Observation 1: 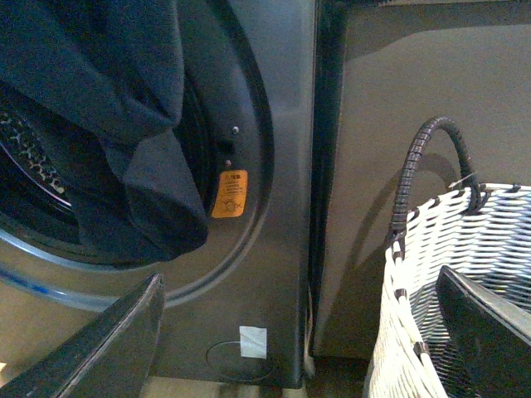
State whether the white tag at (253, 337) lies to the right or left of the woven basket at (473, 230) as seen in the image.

left

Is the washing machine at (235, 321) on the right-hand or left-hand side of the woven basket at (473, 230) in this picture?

left

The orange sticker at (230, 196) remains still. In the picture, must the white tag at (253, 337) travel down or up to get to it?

up

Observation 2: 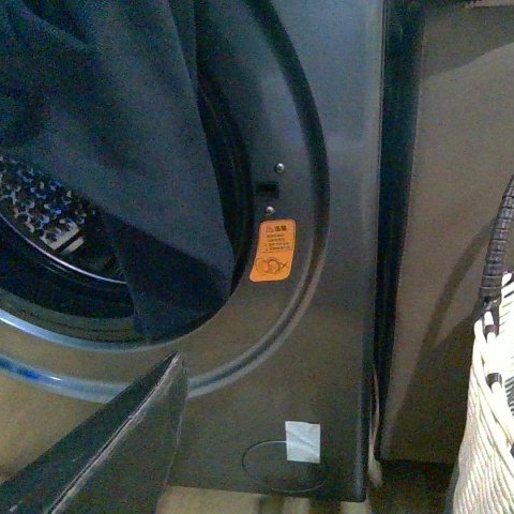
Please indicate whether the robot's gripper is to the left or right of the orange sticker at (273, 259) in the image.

right

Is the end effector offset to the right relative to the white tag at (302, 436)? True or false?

true

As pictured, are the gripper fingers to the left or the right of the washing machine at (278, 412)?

right

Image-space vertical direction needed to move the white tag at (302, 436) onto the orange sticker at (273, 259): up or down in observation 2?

up

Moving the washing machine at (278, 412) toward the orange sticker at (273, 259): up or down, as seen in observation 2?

up

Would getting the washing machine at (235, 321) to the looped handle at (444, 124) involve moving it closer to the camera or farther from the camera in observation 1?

closer

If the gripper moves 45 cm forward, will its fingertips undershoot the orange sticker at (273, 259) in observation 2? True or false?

false

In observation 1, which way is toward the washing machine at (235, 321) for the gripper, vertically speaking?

down

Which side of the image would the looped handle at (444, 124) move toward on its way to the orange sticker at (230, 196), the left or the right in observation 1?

left

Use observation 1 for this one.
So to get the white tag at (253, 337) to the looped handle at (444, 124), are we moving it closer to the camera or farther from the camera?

closer

